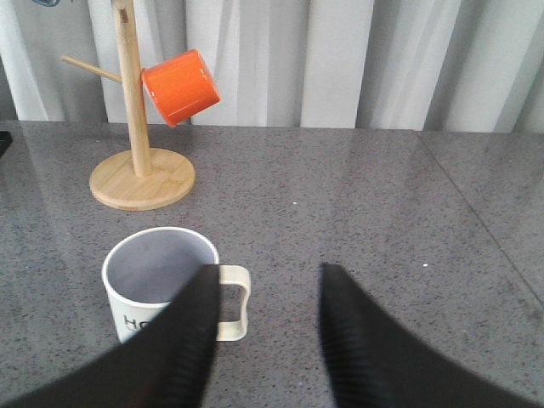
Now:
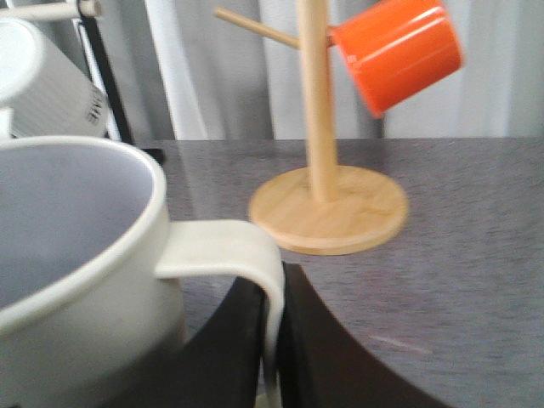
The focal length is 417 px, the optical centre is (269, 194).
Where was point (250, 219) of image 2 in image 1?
[90, 190]
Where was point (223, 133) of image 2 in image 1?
[62, 115]
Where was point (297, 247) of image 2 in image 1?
[123, 207]
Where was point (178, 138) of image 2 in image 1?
[20, 117]
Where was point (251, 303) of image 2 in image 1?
on the gripper
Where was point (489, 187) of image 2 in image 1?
[245, 163]
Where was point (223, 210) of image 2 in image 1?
[69, 182]
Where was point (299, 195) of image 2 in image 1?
[125, 171]
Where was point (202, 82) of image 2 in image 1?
[42, 75]
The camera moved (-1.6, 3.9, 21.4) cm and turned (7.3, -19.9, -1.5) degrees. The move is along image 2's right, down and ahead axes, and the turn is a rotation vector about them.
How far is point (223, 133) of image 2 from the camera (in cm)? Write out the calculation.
Match in image 1: (62, 115)
Lens distortion: small
Without the rotation = (62, 115) rotated by (-7.3, 19.9, 1.5) degrees = (225, 171)
Parallax in y = 171 - 133 = 38 px
Pixels from centre = 171 - 194 = -23 px
Depth = (focal length * move down - pixels from centre * move ahead) / parallax = (417 * 3.9 - (-23) * 21.4) / 38 = (1626.3 - (-492.2)) / 38 = 2118.5 / 38 = 55.8 cm
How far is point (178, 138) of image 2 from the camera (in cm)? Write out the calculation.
Match in image 1: (20, 117)
Lens distortion: small
Without the rotation = (20, 117) rotated by (-7.3, 19.9, 1.5) degrees = (192, 174)
Parallax in y = 174 - 138 = 36 px
Pixels from centre = 174 - 194 = -20 px
Depth = (focal length * move down - pixels from centre * move ahead) / parallax = (417 * 3.9 - (-20) * 21.4) / 36 = (1626.3 - (-428)) / 36 = 2054.3 / 36 = 57.1 cm
